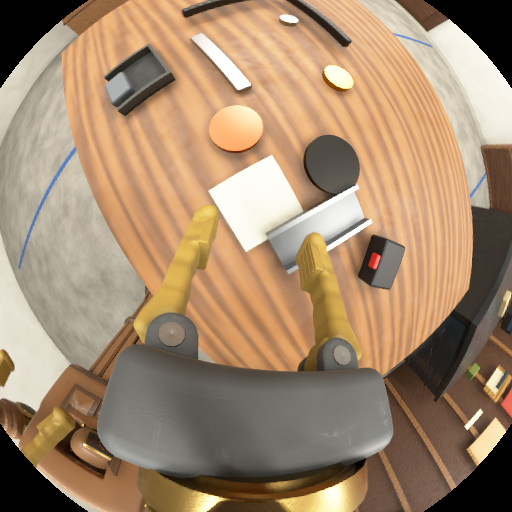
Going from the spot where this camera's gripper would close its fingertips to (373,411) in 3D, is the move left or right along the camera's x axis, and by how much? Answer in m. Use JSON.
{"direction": "right", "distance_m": 0.032}

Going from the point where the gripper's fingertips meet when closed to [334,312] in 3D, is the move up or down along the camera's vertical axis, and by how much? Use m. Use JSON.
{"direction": "down", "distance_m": 0.043}

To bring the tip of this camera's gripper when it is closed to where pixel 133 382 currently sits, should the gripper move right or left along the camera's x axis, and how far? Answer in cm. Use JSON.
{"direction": "left", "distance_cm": 3.1}

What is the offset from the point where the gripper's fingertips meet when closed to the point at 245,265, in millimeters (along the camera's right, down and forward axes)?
(-20, 30, 165)

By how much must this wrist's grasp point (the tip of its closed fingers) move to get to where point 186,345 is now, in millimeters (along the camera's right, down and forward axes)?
(-25, 43, -84)

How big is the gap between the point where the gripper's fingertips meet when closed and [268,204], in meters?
0.149

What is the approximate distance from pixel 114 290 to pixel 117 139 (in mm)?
1310

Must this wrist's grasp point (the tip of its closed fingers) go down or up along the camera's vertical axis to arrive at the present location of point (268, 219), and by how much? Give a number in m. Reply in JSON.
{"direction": "up", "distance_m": 0.041}

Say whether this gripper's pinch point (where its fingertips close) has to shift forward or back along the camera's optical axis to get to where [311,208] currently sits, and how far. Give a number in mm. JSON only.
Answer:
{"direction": "forward", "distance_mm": 129}

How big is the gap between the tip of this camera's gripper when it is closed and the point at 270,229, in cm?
14.9

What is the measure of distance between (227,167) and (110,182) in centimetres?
21.8

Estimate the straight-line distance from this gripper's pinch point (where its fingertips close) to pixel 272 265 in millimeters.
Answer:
173

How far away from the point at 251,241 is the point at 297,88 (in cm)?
28.5

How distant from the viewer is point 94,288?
108.9cm

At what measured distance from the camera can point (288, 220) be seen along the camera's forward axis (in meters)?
0.273

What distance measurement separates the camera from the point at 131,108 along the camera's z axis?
198mm

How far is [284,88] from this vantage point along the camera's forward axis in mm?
218

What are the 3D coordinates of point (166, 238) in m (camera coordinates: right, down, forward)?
(-0.147, -0.029, 0.277)

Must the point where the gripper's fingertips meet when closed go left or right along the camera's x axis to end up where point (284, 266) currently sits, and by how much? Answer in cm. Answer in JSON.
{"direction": "right", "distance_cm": 4.3}

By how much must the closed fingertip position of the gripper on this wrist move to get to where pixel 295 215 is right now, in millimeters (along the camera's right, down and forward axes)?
(58, -48, 142)
